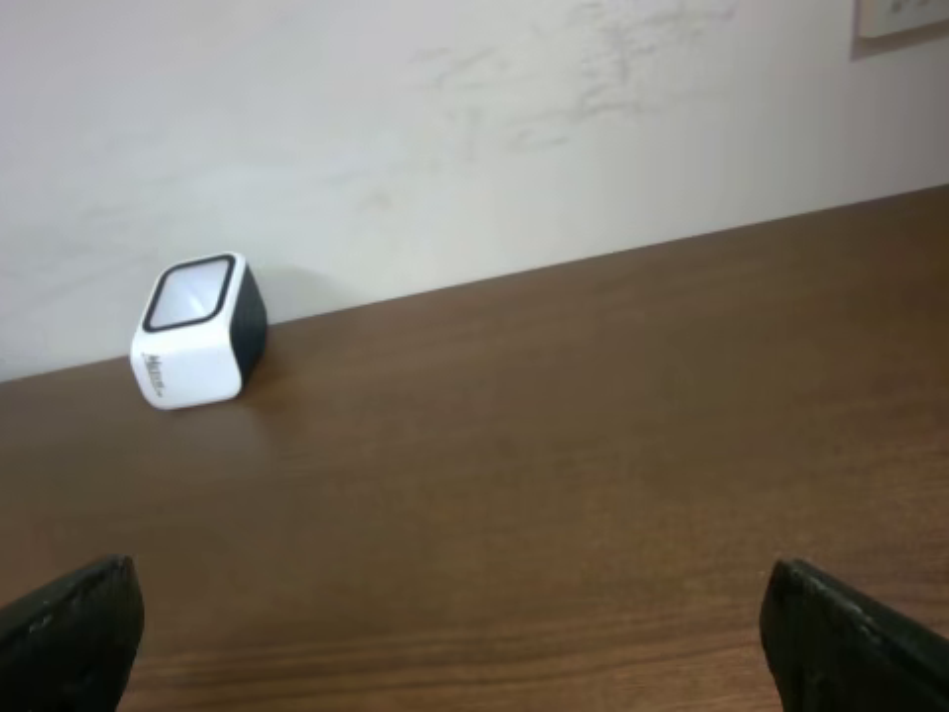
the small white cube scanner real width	12 centimetres.
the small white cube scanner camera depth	51 centimetres.
